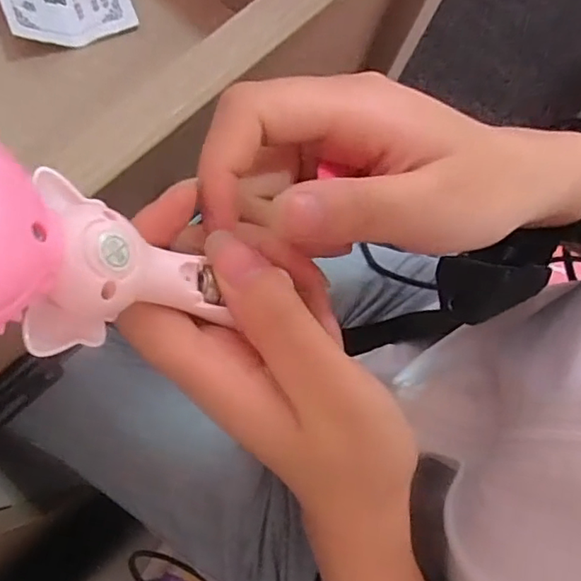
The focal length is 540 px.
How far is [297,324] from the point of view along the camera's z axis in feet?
0.50

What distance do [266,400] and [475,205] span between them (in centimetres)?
8.9

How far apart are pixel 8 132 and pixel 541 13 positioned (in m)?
1.22

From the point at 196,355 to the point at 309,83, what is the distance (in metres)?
0.08

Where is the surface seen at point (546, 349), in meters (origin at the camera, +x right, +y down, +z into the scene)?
(0.101, 0.027, 0.244)

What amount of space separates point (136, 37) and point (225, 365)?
220 mm

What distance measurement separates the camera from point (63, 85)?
282mm

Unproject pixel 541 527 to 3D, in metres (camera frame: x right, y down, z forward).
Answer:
(0.080, 0.079, 0.186)

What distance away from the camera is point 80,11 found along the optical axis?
0.965 feet

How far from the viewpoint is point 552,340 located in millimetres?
246

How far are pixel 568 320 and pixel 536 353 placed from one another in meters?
0.02

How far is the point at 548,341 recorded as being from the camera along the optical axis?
0.25 metres

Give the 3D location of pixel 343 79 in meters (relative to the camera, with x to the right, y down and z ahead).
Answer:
(0.013, -0.059, 0.171)

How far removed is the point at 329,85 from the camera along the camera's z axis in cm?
16.8

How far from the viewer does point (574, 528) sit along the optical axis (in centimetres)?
17.5

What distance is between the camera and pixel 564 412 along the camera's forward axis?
0.658 feet

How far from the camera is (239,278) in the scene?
0.15 m
